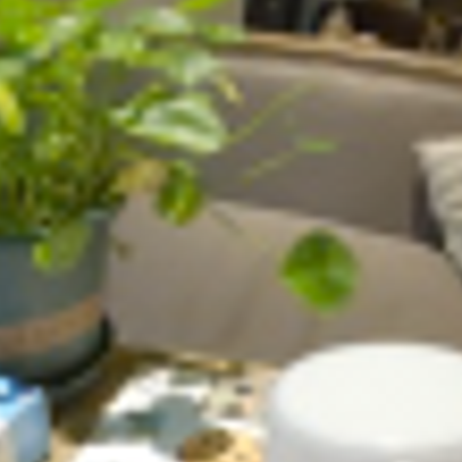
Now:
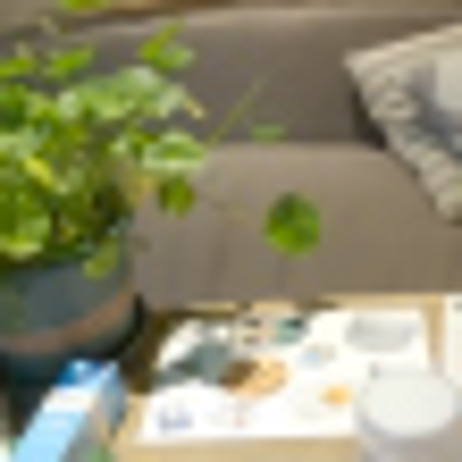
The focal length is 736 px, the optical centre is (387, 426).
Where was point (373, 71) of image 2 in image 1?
[446, 161]
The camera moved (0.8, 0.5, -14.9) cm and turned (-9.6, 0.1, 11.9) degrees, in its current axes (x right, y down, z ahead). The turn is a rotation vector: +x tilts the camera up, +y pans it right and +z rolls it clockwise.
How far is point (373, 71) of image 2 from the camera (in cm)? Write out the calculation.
In image 1: (446, 161)
Lens distortion: too large to triangulate
Estimated depth ≈ 125.5 cm
